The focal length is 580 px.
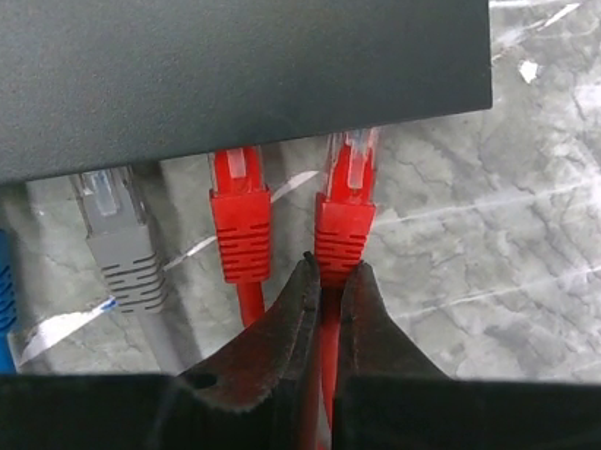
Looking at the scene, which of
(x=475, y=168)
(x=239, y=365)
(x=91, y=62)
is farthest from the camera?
(x=475, y=168)

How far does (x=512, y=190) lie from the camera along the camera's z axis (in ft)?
0.525

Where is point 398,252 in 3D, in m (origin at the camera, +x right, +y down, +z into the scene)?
(0.027, 0.007, 0.159)

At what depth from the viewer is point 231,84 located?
0.114m

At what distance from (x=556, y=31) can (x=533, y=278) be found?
0.072m

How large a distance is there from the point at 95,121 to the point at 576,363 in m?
0.161

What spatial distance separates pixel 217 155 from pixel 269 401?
0.077 metres

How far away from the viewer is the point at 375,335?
94mm

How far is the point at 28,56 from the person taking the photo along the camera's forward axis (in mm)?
108

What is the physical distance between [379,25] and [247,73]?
2.8 cm

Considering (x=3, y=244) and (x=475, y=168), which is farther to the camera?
(x=475, y=168)

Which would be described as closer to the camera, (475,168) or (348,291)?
(348,291)

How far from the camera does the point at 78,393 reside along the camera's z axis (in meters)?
0.036

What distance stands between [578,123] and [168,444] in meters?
0.155

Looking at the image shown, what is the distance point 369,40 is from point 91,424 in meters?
0.097

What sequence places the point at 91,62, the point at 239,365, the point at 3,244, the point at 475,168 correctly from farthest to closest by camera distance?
the point at 475,168 → the point at 3,244 → the point at 91,62 → the point at 239,365

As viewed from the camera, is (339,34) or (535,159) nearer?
(339,34)

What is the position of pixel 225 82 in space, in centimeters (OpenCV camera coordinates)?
(-1.4, -2.8, 11.4)

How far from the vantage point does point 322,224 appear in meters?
0.135

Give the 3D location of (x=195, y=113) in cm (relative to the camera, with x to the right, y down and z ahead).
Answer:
(-2.1, -2.2, 11.5)

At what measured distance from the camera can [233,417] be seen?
44 millimetres

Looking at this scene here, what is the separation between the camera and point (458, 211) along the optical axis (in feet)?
0.521

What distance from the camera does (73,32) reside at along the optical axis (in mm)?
108
